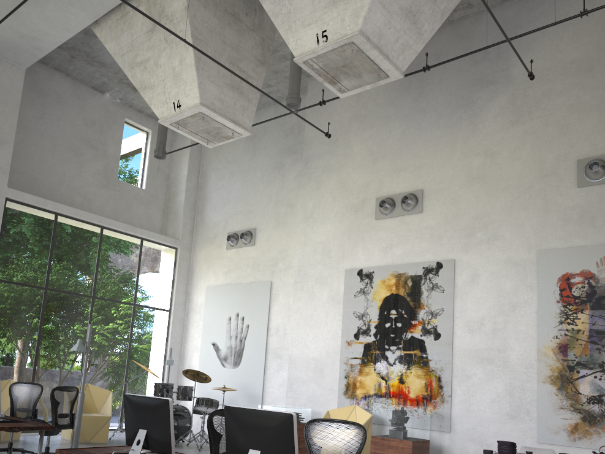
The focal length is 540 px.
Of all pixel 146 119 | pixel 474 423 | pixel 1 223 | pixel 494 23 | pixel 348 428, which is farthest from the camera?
pixel 146 119

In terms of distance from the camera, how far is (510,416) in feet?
27.1

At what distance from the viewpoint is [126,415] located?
478 centimetres

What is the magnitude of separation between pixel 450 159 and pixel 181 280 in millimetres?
7977

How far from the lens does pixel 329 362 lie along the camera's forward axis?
35.1 feet

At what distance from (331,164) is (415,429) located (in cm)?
3617

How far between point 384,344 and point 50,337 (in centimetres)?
2229

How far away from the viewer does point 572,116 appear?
907 centimetres

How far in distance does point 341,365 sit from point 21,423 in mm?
5838

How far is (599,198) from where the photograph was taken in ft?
27.7

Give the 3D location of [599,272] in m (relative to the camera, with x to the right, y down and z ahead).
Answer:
(4.46, 0.68, 8.09)

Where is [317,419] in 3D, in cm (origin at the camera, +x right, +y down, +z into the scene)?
(13, 174, 469)

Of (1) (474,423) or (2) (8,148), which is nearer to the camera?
(1) (474,423)

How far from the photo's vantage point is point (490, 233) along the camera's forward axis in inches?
368

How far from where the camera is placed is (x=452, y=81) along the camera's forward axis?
10708 millimetres

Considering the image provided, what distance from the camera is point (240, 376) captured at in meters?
12.7

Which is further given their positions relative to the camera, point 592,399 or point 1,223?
point 1,223

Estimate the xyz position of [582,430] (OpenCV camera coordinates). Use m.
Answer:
(4.10, 2.96, 7.59)

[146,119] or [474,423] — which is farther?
[146,119]

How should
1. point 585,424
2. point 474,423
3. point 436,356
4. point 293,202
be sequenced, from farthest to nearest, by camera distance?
point 293,202
point 436,356
point 474,423
point 585,424

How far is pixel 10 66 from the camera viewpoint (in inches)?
473

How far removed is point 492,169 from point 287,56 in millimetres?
5353

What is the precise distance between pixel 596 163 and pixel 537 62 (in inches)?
89.3
